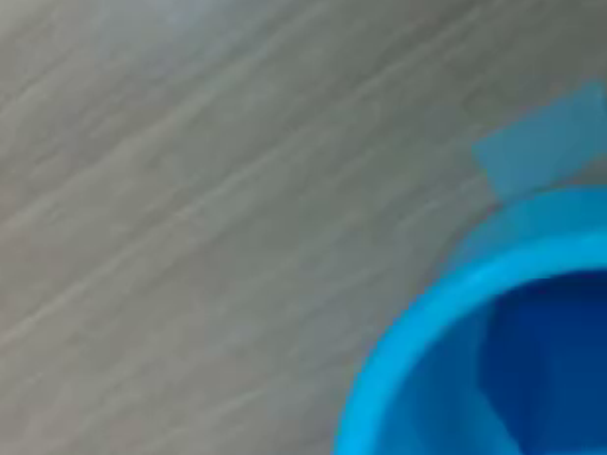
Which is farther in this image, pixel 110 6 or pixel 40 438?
pixel 40 438

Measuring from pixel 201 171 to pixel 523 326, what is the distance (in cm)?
8.5

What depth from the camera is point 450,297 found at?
0.203 m

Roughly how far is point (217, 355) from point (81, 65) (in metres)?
0.076

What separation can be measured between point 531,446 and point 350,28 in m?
0.100

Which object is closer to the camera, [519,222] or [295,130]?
[519,222]

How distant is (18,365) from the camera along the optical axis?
0.307 meters

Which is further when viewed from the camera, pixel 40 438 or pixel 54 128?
pixel 40 438

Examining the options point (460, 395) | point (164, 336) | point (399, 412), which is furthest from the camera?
point (164, 336)

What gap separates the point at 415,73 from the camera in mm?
269

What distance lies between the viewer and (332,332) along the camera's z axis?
0.290 meters

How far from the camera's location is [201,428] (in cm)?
30.3

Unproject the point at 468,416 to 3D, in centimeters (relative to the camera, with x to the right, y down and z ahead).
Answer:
(3.8, 4.3, 27.5)

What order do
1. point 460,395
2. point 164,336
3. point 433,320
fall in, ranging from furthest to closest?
point 164,336 → point 460,395 → point 433,320

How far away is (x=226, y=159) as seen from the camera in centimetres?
28.3

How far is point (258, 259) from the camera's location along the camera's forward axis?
288 mm

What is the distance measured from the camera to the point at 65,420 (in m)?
0.309

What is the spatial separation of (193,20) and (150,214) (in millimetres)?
48

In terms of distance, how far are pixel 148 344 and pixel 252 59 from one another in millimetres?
75

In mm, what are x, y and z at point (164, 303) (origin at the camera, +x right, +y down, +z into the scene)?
(-33, 18, 296)

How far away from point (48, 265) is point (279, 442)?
7.1 centimetres

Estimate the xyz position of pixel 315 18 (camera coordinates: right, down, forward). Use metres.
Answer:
(0.003, -0.047, 0.270)

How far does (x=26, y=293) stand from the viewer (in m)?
0.302
